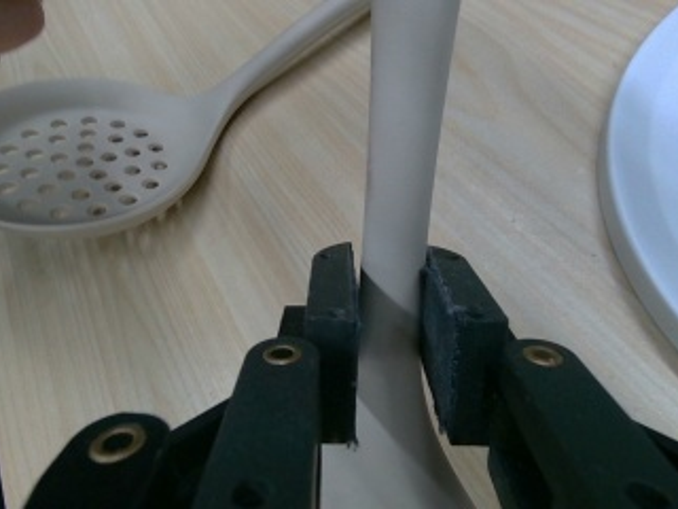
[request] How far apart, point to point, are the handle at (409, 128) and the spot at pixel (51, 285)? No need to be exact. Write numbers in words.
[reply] nineteen centimetres
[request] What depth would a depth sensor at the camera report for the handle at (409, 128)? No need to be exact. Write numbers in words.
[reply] eight centimetres
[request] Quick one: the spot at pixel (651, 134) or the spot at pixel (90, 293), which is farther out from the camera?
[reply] the spot at pixel (90, 293)
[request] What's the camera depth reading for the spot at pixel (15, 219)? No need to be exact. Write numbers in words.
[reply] seventeen centimetres
